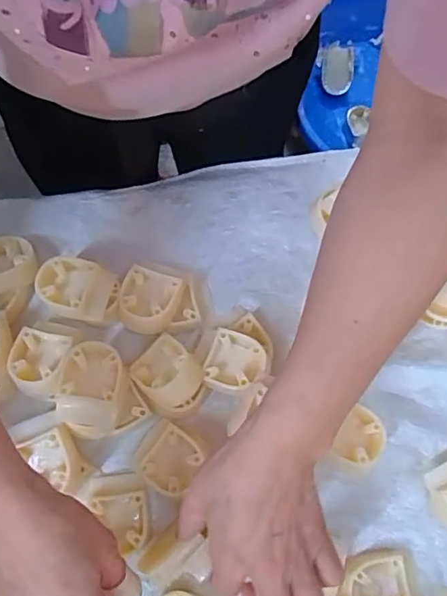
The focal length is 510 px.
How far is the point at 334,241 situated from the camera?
0.286 meters

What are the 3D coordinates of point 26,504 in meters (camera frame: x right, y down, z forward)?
(-0.105, 0.110, 0.264)

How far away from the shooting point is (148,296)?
0.421 meters

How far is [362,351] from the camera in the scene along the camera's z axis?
0.268 metres

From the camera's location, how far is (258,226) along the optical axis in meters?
0.479

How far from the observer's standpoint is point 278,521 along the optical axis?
28.8cm

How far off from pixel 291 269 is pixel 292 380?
7.93 inches

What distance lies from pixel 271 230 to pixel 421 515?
0.900ft

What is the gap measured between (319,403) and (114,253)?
263 mm

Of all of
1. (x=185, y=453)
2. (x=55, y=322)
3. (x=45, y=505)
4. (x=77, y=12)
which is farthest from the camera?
(x=55, y=322)

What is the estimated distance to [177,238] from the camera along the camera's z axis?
0.475 meters

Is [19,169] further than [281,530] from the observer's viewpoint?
Yes

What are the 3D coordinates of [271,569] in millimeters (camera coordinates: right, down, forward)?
(28, 155, 283)

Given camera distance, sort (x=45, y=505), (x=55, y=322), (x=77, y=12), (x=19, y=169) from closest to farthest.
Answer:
(x=77, y=12) < (x=45, y=505) < (x=55, y=322) < (x=19, y=169)

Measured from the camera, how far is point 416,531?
40.2 centimetres

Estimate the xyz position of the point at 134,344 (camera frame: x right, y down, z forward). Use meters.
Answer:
(-0.078, 0.041, 0.447)

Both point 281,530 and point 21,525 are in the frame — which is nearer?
point 21,525

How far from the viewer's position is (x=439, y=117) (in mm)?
243

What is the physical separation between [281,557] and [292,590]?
29 millimetres

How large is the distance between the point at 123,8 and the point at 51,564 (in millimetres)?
284

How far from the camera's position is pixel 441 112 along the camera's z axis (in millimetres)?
242

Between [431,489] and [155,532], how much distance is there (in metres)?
0.218

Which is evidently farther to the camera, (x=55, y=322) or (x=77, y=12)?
(x=55, y=322)
